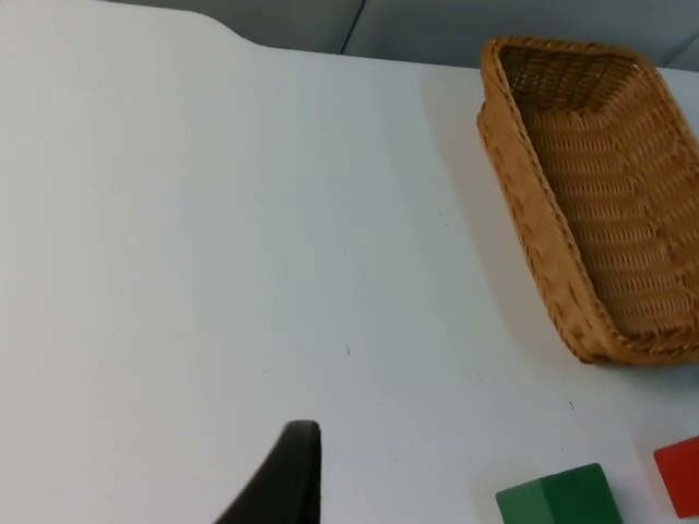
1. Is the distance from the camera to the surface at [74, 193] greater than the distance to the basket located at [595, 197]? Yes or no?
no
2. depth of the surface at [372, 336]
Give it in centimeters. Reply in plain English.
That's 47.0 centimeters.
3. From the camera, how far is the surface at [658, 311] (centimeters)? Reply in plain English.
Roughly 57.0 centimeters from the viewpoint.
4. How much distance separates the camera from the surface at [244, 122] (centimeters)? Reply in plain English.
The surface at [244, 122] sits about 52.5 centimeters away.
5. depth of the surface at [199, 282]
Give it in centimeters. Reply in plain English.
About 44.6 centimeters from the camera.
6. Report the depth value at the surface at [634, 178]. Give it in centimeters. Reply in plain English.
The depth is 63.5 centimeters.
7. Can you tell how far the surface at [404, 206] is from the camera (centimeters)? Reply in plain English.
I'd estimate 53.9 centimeters.
